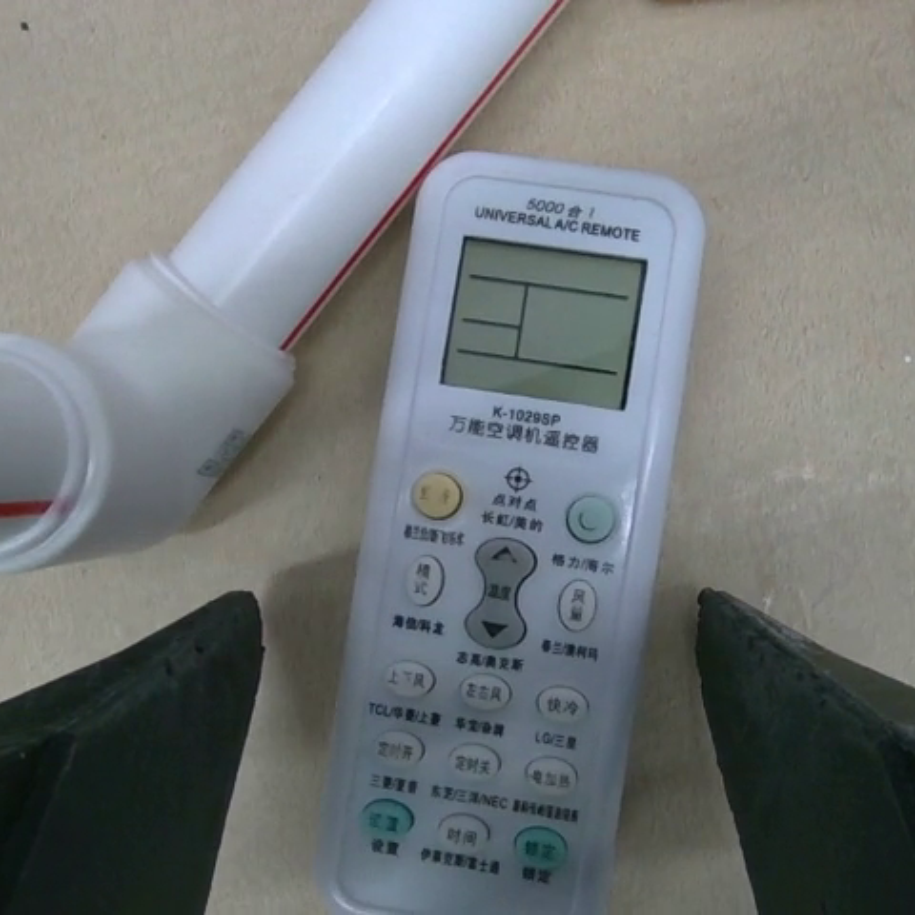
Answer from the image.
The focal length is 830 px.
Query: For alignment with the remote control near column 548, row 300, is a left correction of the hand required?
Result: nope
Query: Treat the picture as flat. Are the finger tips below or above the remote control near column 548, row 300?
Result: below
